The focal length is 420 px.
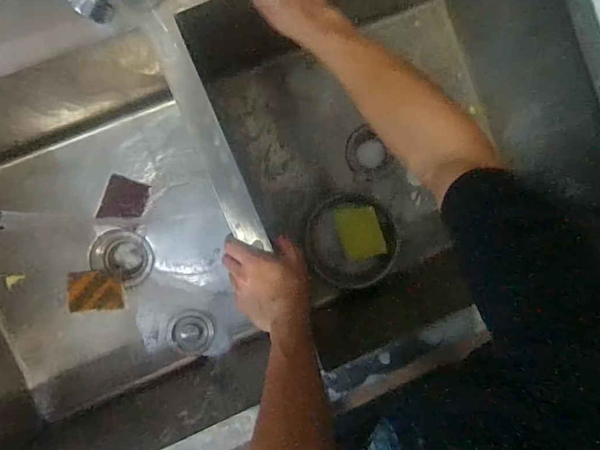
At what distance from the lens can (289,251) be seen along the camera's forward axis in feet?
1.805

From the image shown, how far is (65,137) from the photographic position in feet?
2.632

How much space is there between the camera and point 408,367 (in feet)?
1.785

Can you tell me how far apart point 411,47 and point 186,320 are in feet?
2.455

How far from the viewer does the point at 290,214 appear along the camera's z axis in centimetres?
84.0

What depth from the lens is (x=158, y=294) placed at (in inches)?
33.33

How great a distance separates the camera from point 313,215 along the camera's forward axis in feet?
2.732

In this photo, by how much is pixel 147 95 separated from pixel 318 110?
0.326 metres

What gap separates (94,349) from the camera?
82.7 centimetres

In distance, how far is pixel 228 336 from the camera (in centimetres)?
84.1

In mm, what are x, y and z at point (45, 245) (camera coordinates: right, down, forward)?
(-477, 39, 827)

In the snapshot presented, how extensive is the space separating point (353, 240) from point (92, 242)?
0.500 m

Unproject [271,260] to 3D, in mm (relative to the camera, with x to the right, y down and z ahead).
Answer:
(-36, 45, 540)

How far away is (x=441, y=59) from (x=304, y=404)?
770mm

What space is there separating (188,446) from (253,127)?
559 millimetres

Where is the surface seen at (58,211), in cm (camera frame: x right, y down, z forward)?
(-45.3, -2.7, 82.2)

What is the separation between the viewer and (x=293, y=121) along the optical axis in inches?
34.22

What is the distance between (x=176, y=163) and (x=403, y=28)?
56.2 cm
